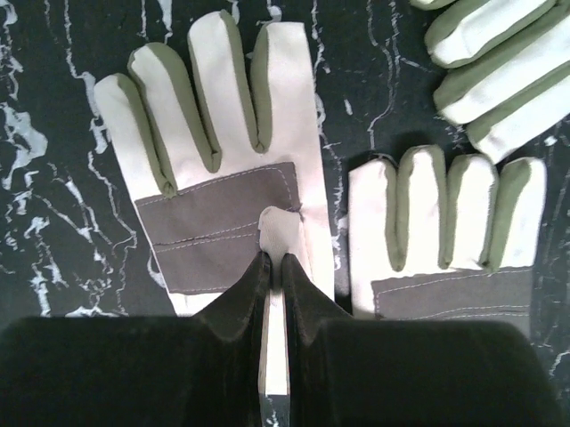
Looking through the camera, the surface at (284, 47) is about 210mm away.
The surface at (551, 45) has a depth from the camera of 209mm.
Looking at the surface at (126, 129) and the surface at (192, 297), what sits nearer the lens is the surface at (126, 129).
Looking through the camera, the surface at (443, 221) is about 239mm away.
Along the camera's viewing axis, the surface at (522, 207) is 236mm out.
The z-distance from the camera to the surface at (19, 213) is 251mm.
